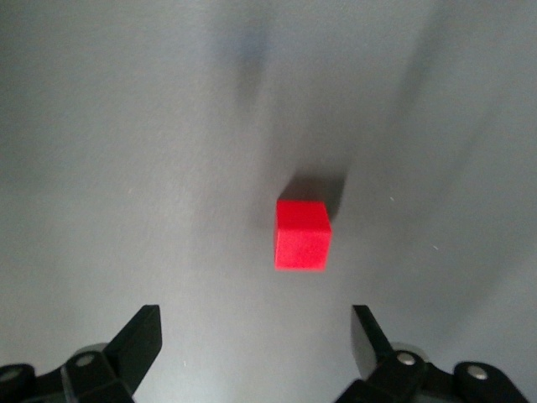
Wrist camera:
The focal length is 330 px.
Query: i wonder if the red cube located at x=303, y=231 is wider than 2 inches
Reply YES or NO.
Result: NO.
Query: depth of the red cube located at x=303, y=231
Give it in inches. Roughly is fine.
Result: 8 inches.
